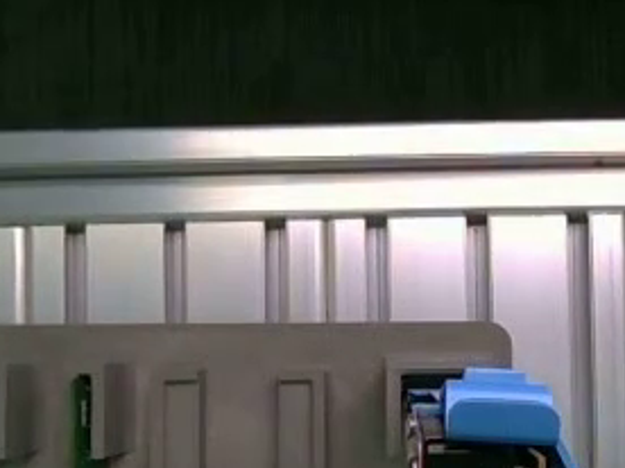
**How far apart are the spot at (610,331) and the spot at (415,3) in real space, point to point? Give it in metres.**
0.942

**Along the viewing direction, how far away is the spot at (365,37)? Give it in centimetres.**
121.8

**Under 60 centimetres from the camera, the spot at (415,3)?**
No

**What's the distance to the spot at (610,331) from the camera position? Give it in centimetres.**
33.9

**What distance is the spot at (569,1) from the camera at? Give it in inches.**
47.0

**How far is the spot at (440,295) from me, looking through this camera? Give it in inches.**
13.7

